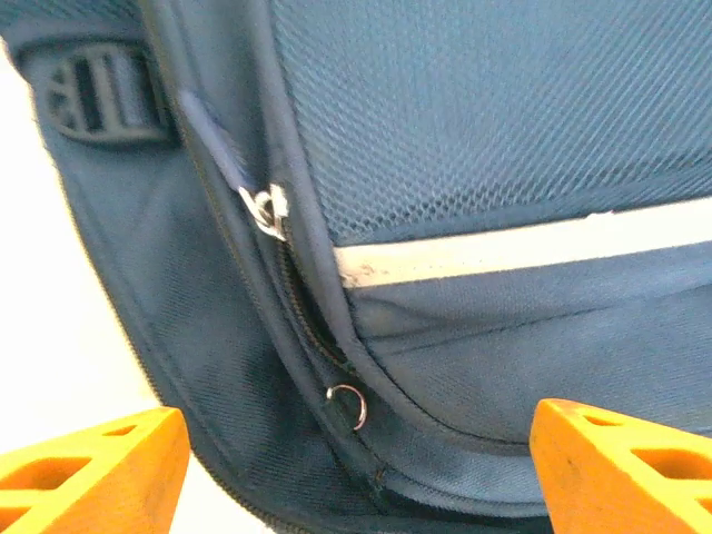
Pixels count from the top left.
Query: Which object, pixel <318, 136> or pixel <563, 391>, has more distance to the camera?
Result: pixel <563, 391>
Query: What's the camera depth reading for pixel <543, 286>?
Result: 3.5 in
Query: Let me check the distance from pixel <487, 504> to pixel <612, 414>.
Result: 2.1 in
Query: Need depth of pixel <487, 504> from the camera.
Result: 4.6 in
